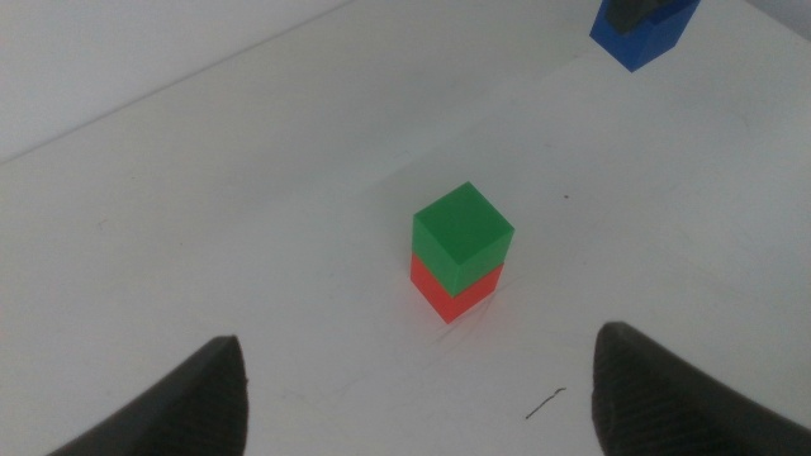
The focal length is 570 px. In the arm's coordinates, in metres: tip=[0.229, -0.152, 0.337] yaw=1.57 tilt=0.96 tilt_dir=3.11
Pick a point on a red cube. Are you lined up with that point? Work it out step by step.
Red cube: pixel (441, 293)
Where the gripper would land if it went straight down: below the image
Offset right in the image ≈ 0.032 m
Offset up in the image ≈ 0.158 m
Image right, in the arm's axes = (cos(yaw), sin(yaw)) = (cos(1.57), sin(1.57)) = (0.001, 1.000)
Image up, in the arm's axes = (-sin(yaw), cos(yaw)) = (-1.000, 0.001)
Move = offset right * image right + offset up * image up = 0.032 * (0.001, 1.000) + 0.158 * (-1.000, 0.001) = (-0.158, 0.032) m
Goal = tip + move = (0.229, -0.152) + (-0.158, 0.032) = (0.071, -0.120) m
Distance to move = sqrt((-0.158)^2 + 0.032^2) = 0.161 m
Lined up (within 0.02 m)? 0.161 >= 0.02, so no
